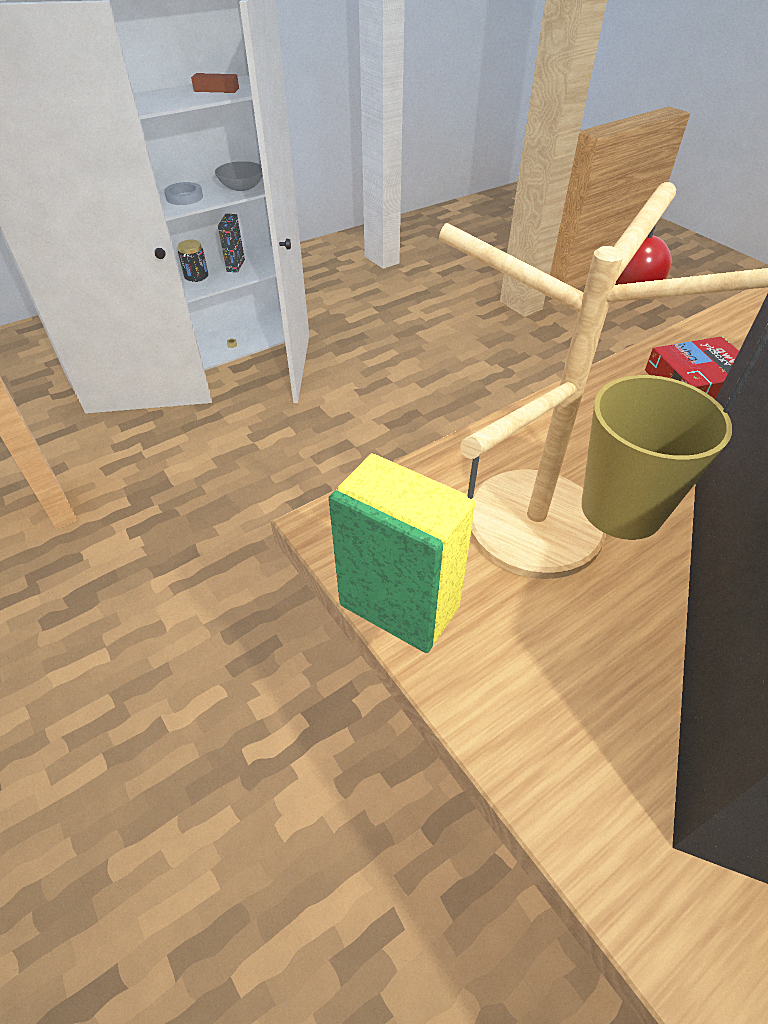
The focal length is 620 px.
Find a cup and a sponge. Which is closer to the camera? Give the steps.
Cup: pixel (640, 476), depth ≈ 35.1 cm
Sponge: pixel (400, 549), depth ≈ 28.4 cm
Compare the depths: 28.4 < 35.1
Closer: sponge
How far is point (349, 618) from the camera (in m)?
0.450
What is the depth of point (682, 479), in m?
0.349
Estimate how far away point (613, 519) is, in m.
0.390
